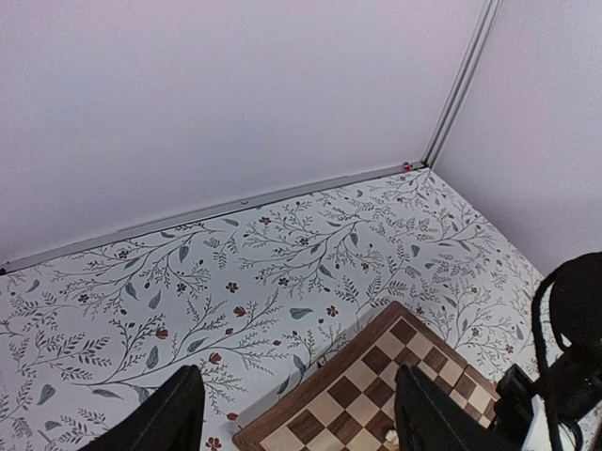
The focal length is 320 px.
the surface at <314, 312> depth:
427 mm
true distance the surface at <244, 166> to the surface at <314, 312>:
272 mm
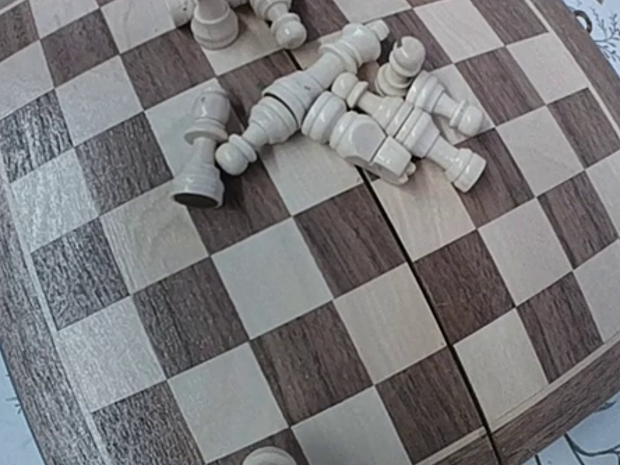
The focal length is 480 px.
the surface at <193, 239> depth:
154 mm
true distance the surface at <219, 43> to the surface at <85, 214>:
81 mm
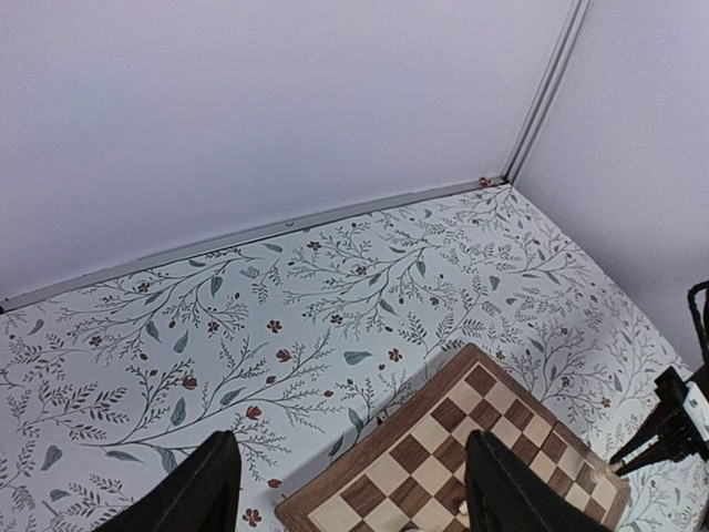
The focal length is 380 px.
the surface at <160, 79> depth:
328 mm
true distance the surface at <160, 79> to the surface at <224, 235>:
251 mm
